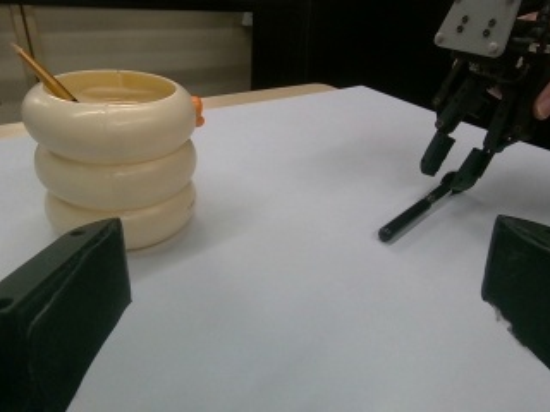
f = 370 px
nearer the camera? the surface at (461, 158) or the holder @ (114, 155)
The holder @ (114, 155)

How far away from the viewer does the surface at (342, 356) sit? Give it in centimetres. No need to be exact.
20 cm

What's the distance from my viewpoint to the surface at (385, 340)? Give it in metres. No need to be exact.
0.21 m

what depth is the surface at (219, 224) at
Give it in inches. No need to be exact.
11 in

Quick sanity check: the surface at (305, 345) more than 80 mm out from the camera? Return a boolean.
True

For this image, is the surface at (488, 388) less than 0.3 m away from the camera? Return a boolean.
True

